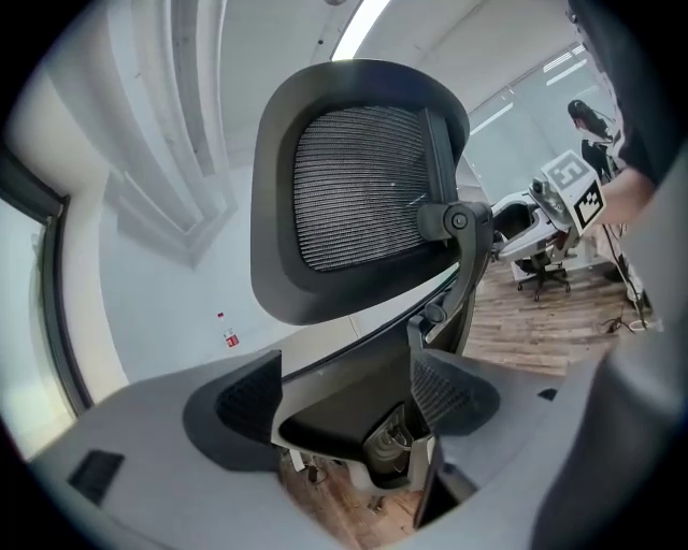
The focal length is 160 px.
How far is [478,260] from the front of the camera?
0.110 m

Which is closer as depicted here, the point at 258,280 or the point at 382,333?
the point at 258,280

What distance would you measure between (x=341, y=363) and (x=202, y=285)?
4.835ft

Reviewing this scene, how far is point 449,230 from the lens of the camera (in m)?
0.117

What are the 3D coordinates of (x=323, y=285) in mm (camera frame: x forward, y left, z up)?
(108, 16, -8)

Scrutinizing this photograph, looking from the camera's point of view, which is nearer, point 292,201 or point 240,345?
point 292,201

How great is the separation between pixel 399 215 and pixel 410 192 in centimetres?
2.5

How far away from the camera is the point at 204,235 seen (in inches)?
44.32

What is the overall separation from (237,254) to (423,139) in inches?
58.89

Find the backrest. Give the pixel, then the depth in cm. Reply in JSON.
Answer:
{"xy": [356, 193], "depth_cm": 12.0}

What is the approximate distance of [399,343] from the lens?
15.9 cm

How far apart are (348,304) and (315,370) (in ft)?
0.239

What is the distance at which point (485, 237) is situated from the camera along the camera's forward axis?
109 mm

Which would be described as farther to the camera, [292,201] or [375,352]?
[375,352]

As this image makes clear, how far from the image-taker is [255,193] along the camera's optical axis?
0.348 feet

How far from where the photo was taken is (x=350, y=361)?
140mm

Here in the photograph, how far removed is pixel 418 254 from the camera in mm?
135

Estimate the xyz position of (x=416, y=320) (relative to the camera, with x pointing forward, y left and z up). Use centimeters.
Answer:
(16.0, -7.4, -5.0)
